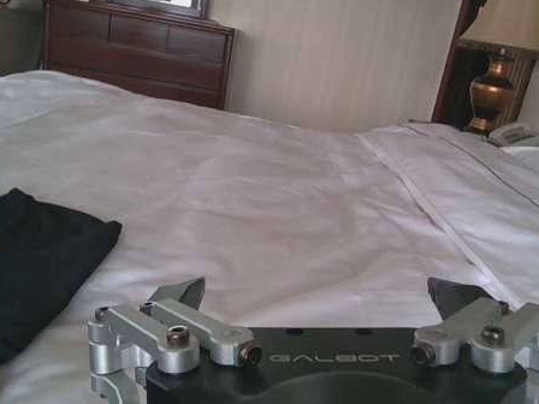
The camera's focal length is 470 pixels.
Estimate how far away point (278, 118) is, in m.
3.62
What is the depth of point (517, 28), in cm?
212.8
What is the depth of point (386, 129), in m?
1.78
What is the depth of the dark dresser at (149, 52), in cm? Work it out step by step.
Physical span ≈ 114.6 cm
Edges: (45, 33), (229, 67)
Apparent span = sqrt((229 - 45)^2 + (67 - 33)^2) = 187 px
Distance = focal length * physical span / apparent span = 470 * 114.6 / 187 = 288.0 cm
